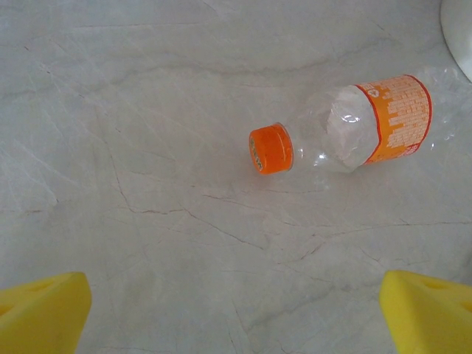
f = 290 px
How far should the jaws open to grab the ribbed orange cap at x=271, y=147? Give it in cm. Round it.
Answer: I'd put it at 3 centimetres.
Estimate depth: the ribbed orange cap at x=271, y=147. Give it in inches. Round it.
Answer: I'd say 7 inches.
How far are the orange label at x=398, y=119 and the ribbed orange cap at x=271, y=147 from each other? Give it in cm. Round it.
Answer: Roughly 8 centimetres.
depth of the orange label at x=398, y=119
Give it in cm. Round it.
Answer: That's 18 centimetres.
